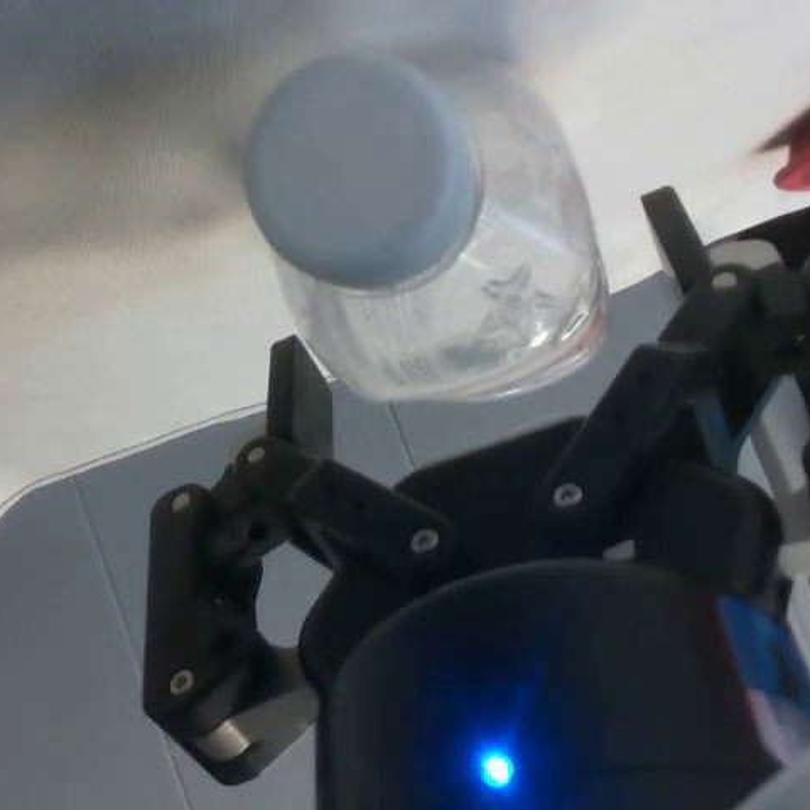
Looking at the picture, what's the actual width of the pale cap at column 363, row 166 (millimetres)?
That'd be about 32 millimetres.
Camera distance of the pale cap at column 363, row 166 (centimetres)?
Estimated at 14.2 centimetres.
